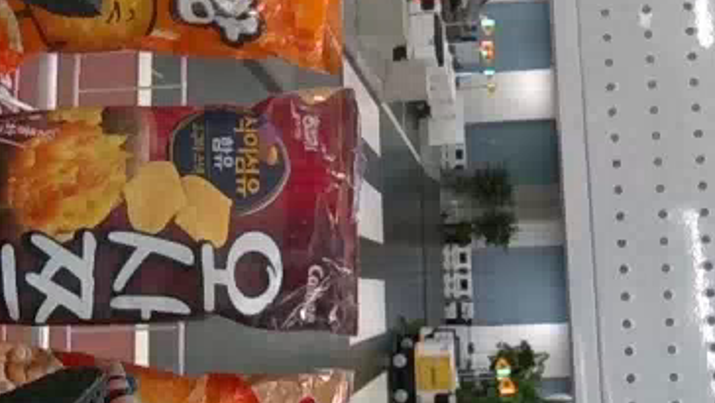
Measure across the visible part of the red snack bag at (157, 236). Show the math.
Actual size ≈ 12.1 cm
Edges: (155, 108), (159, 319)
Size in pixels = sqrt((159 - 155)^2 + (319 - 108)^2) = 211 px
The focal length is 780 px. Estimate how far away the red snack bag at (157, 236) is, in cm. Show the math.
Depth = focal length * actual size / size in pixels = 780 * 12.1 / 211 = 44.7 cm
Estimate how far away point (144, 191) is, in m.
0.433
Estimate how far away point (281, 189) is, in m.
0.463
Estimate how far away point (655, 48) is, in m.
0.476
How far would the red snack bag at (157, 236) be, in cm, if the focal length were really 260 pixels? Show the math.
Depth = focal length * actual size / size in pixels = 260 * 12.1 / 211 = 14.9 cm
